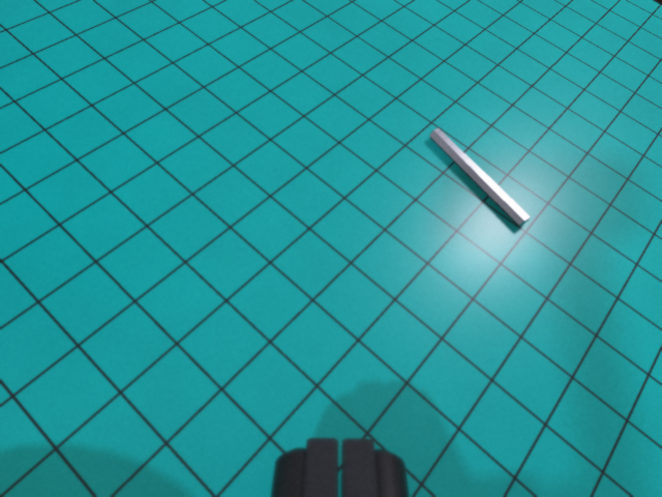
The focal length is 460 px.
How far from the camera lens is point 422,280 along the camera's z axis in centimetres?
14.0

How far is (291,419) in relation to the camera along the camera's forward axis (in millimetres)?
115

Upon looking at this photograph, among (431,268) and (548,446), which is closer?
(548,446)

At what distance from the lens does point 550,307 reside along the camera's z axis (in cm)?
14.1

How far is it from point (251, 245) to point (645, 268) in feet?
0.42

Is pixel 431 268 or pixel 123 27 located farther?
pixel 123 27

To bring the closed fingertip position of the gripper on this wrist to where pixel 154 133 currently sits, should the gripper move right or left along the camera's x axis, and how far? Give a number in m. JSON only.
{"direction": "left", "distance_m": 0.061}

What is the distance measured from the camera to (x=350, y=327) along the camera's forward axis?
129mm

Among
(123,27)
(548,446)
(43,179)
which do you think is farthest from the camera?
(123,27)

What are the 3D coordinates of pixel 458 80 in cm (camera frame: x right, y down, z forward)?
(5.2, -6.9, 19.0)

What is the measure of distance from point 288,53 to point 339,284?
103mm

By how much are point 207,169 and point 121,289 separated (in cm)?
4.7

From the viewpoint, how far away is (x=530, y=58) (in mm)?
204

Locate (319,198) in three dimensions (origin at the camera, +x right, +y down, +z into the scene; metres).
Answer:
(-0.004, -0.016, 0.150)

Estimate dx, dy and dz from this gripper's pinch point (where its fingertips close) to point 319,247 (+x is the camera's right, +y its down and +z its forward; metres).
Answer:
(-0.005, -0.047, 0.044)

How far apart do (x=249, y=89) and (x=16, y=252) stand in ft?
0.31

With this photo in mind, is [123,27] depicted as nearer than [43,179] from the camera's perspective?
No

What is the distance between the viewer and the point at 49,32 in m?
0.17

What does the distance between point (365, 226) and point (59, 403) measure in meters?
0.10

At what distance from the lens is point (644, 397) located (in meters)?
0.13

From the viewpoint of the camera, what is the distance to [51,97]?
157mm

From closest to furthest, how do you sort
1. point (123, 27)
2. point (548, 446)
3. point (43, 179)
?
1. point (548, 446)
2. point (43, 179)
3. point (123, 27)

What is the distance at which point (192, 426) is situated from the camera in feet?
0.36

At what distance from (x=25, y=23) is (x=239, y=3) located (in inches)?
3.22

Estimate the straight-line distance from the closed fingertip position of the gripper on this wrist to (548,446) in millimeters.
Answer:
60

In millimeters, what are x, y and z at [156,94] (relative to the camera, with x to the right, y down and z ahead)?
(-62, -55, 164)
